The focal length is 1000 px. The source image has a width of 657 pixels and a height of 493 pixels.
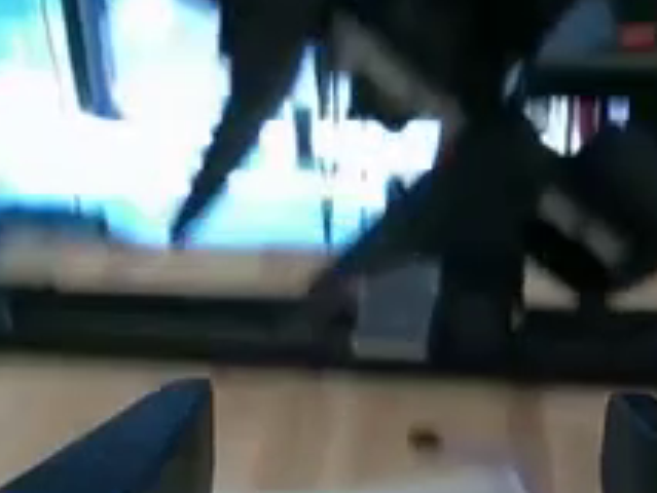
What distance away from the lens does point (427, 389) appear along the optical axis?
0.656m

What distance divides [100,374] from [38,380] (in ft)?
0.137

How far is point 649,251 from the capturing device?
29.3 centimetres

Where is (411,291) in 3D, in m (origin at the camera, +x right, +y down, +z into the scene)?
(0.059, 0.032, 0.711)

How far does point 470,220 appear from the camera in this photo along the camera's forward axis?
11.76 inches

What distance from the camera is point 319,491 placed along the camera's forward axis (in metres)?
0.567

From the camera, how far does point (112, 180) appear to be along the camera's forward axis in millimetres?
3215

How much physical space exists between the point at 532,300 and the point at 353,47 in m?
0.443

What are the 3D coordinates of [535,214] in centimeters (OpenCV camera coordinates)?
(6.2, -1.0, 30.3)

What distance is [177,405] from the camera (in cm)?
9.6

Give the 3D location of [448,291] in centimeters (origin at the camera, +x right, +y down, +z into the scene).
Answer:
(7.9, 3.0, 66.3)

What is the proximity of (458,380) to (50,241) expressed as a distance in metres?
0.387

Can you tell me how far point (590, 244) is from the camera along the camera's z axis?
30.2 centimetres

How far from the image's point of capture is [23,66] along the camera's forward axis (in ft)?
11.180

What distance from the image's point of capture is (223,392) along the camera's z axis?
0.660 m
